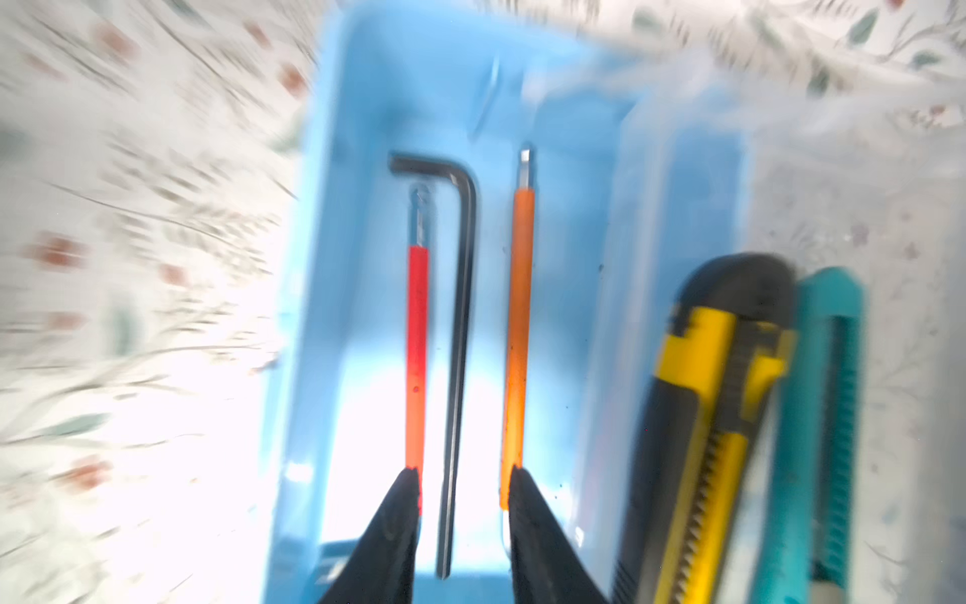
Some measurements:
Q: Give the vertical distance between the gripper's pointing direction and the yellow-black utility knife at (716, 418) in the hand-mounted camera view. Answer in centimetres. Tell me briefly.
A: Just 0.9 centimeters up.
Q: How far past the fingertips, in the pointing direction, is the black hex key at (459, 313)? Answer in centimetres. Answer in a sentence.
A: It's 9.3 centimeters.
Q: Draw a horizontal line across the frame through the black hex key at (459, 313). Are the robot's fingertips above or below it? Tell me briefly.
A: In the frame, the robot's fingertips are below the black hex key at (459, 313).
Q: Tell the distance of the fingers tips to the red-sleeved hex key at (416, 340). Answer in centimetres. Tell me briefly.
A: Looks like 8.3 centimeters.
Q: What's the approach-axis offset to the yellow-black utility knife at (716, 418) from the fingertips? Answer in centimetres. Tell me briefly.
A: Close to 1.4 centimeters.
